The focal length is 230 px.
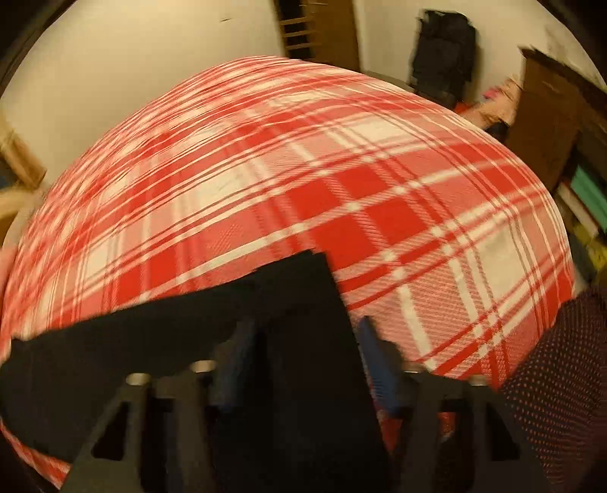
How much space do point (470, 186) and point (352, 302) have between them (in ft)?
0.419

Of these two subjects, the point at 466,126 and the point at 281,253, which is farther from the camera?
the point at 466,126

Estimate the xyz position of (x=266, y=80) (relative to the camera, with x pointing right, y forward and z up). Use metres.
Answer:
(-0.071, 0.338, 0.338)

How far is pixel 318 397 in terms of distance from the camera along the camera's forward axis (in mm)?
93

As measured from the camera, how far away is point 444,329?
0.099 metres

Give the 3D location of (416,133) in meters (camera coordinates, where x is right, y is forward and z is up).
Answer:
(0.106, 0.175, 0.117)

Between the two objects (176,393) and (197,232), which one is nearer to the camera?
(176,393)

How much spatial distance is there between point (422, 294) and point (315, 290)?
0.189 ft

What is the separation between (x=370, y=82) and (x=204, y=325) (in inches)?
14.85

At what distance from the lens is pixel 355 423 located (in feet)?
0.277

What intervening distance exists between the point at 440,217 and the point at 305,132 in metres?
0.150

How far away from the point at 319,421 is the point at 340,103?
11.78 inches

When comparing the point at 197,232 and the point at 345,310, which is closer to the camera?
the point at 345,310

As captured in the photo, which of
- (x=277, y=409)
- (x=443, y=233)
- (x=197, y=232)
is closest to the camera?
(x=277, y=409)

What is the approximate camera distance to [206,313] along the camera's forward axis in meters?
0.120

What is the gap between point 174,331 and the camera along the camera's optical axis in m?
0.117

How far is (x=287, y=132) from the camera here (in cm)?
20.7

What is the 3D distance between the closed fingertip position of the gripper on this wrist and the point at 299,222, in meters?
0.060

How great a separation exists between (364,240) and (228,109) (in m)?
0.310

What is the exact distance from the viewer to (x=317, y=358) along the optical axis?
0.103 metres

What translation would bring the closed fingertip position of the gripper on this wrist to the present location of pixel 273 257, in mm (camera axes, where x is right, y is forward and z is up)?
(-19, 4, 36)

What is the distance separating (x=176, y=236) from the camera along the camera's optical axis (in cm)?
16.2

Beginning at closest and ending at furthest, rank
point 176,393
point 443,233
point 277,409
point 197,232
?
point 176,393 → point 277,409 → point 443,233 → point 197,232

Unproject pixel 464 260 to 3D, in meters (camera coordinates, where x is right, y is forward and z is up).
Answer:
(0.095, 0.111, -0.002)

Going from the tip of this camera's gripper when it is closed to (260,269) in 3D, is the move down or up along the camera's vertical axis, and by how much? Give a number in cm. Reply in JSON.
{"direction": "up", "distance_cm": 2.9}

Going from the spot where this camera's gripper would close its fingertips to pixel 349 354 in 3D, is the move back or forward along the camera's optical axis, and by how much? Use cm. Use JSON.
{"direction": "back", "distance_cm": 2.8}

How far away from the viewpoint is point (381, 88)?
249mm
